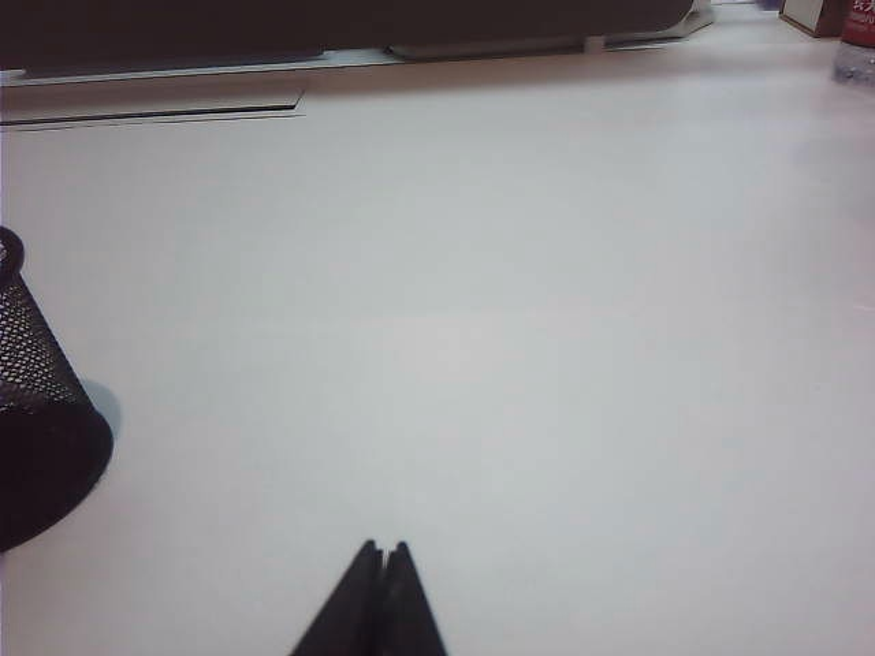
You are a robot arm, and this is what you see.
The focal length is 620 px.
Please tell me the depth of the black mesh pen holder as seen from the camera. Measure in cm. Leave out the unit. 25.0
